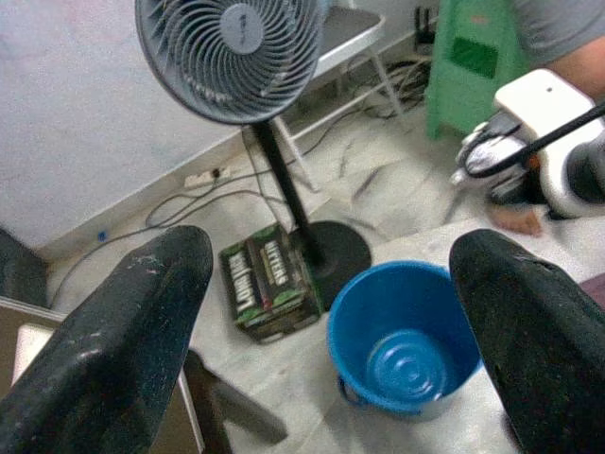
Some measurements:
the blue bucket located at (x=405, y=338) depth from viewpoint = 88.1 centimetres
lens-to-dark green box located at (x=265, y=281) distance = 90.7 centimetres
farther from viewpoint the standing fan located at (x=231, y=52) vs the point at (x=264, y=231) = the point at (x=264, y=231)
